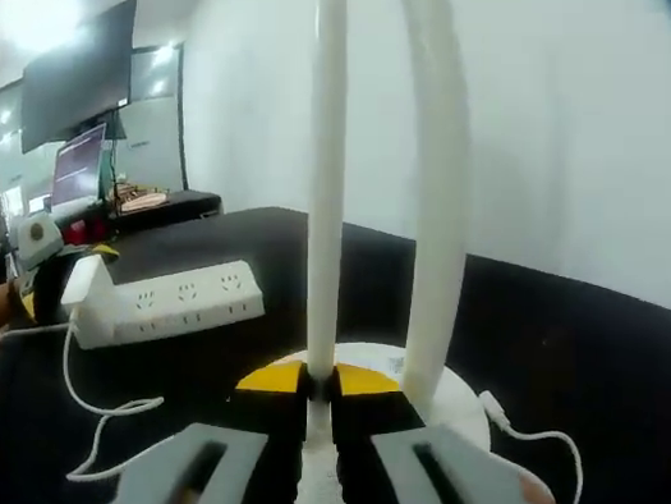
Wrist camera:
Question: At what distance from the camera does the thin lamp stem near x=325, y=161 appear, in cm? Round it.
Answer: 8

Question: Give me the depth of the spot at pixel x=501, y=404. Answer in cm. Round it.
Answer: 12

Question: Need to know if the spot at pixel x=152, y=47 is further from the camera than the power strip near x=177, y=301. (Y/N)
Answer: Y.

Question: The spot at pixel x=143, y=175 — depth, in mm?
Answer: 2144

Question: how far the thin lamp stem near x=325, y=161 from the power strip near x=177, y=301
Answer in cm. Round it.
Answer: 20

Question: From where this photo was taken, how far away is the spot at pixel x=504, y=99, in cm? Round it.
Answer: 27

